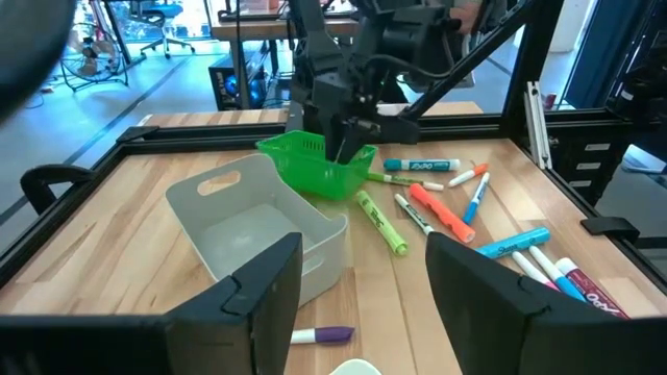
Question: With pixel x growing to the right, is the x of the blue marker at (x=534, y=238) minus the x of the green marker at (x=397, y=243) positive or negative?
Answer: positive

Question: In the camera image, the green marker at (x=397, y=243) is absent from which side of the blue marker at (x=534, y=238): right or left?
Answer: right

